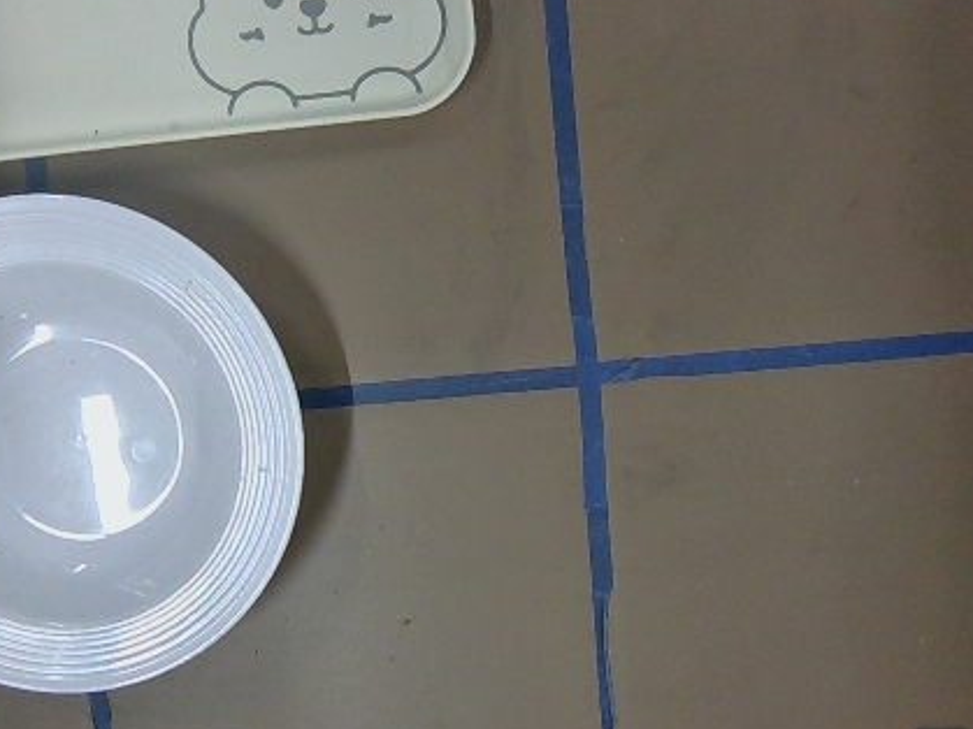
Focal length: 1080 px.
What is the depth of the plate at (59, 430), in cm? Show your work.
Actual span ≈ 22.3 cm
Edges: (56, 196), (56, 690)
Span in the image = 690 - 196 = 494 px
Distance = focal length * actual span / span in the image = 1080 * 22.3 / 494 = 48.8 cm
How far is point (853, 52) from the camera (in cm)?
47.6
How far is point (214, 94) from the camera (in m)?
0.488
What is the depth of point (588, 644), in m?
0.506
